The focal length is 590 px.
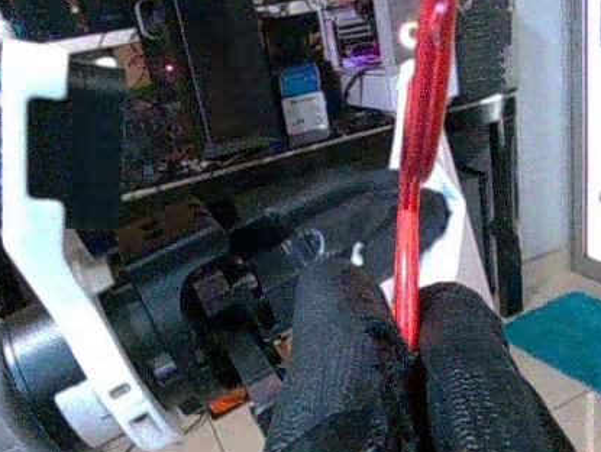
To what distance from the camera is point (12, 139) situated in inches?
5.33

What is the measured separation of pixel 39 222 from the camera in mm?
143

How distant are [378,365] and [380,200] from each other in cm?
10.4

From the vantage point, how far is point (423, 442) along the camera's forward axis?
2.56 inches

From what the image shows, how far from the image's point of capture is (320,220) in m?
0.169

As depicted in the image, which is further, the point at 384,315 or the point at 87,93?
the point at 87,93

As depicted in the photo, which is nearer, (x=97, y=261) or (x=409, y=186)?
(x=409, y=186)

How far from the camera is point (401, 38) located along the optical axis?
1335 mm

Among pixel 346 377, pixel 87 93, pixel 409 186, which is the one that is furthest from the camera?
pixel 87 93

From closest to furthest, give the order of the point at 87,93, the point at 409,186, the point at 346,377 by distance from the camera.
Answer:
the point at 346,377
the point at 409,186
the point at 87,93

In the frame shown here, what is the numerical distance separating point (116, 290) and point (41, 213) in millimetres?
31

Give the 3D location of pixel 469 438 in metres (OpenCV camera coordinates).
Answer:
(0.018, 0.022, 0.059)

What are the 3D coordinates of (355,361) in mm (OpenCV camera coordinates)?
(6, 16, 67)

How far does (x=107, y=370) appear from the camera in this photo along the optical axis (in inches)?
6.12

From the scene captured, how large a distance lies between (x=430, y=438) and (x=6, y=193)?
116 millimetres

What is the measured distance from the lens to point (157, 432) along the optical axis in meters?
0.165

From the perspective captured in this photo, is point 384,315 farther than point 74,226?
No

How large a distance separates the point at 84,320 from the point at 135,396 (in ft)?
0.080

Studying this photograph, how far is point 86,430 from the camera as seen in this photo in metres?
0.165

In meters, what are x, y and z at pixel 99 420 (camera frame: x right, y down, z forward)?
(-0.056, 0.055, 0.165)

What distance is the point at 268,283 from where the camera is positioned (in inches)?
6.68

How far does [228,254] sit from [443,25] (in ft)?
0.347

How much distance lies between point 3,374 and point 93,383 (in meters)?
0.028
